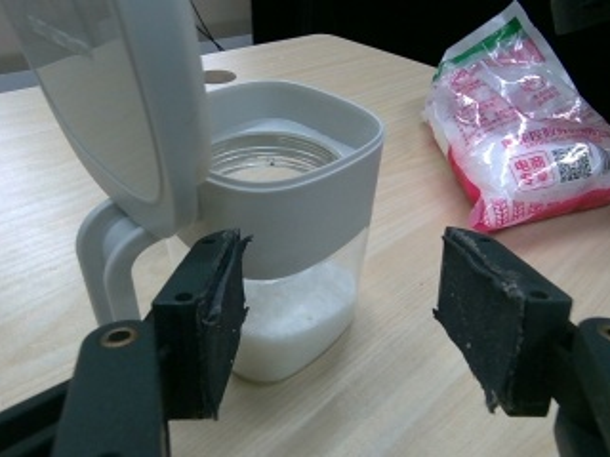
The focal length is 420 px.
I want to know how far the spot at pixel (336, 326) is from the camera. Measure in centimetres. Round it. 18 cm from the camera.
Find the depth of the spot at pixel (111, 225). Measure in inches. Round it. Depth: 5 in.
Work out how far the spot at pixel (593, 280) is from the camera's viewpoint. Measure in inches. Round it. The camera is 9 in from the spot at pixel (593, 280).
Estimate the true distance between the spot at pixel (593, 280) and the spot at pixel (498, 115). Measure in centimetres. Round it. Around 13 cm, point to point.
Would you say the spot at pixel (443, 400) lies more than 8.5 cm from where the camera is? Yes
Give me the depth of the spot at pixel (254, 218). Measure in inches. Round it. I'd estimate 5 in.
